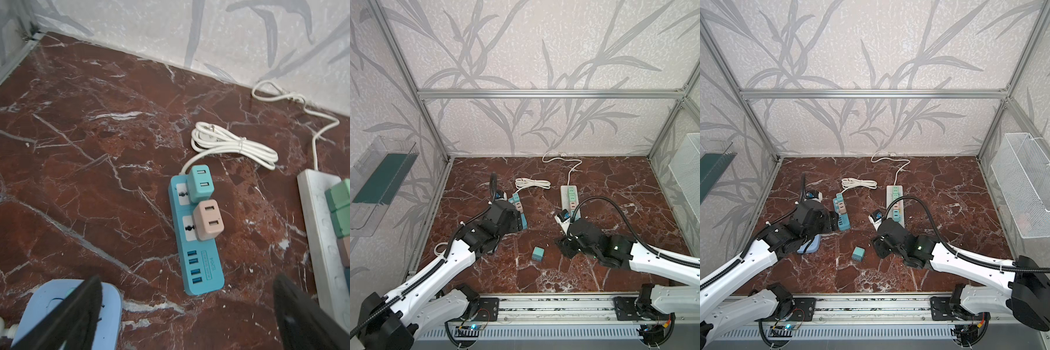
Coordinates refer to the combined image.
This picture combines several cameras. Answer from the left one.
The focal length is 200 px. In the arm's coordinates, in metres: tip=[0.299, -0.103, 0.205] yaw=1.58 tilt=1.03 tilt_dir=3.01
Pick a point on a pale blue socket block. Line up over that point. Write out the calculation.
Pale blue socket block: pixel (108, 305)
Where the gripper would land: (151, 296)
Offset right in the image ≈ -0.050 m
Offset up in the image ≈ -0.009 m
Image right, in the arm's axes = (cos(yaw), sin(yaw)) = (cos(1.58), sin(1.58)) = (-0.009, 1.000)
Image up, in the arm's axes = (-sin(yaw), cos(yaw)) = (-1.000, -0.009)
Move = offset right × image right + offset up × image up = -0.050 × (-0.009, 1.000) + (-0.009) × (-1.000, -0.009) = (0.009, -0.050) m
Target = tip + move = (0.299, -0.103) + (0.009, -0.050) = (0.308, -0.153) m
Length of the move = √(0.009² + (-0.050)²) = 0.051 m
Lined up before the move (within 0.02 m)? 0.051 ≥ 0.02, so no
